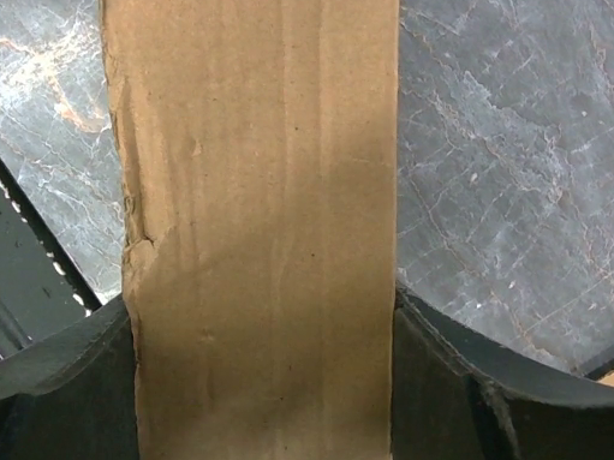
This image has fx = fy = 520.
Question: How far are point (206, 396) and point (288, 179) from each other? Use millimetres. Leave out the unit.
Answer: 52

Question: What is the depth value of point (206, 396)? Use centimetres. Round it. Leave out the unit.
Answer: 12

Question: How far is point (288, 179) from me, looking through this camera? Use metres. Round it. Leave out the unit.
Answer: 0.11

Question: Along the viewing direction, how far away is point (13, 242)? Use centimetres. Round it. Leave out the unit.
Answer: 28

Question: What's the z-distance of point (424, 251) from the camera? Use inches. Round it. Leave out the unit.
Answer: 12

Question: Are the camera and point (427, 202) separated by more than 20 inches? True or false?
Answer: False

